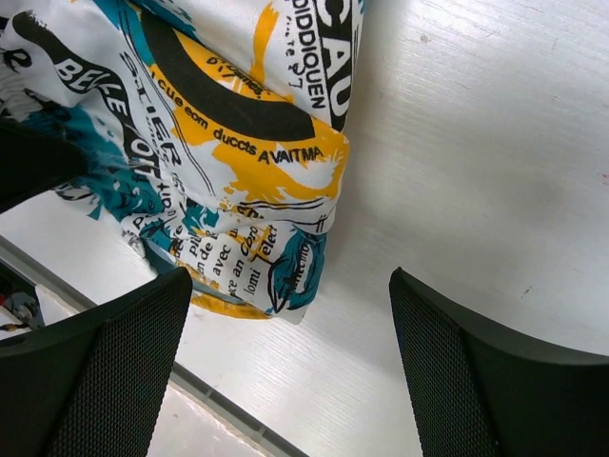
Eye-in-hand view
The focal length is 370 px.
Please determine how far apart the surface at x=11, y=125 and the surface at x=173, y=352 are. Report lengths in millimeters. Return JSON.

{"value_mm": 109}

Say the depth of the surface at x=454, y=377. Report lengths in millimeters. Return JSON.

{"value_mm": 87}

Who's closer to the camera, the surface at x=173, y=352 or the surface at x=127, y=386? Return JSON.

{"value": "surface at x=127, y=386"}

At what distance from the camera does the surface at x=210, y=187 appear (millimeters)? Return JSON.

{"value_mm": 143}

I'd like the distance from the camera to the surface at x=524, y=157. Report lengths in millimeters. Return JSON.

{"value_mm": 128}

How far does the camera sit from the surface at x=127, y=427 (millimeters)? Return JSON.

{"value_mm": 97}

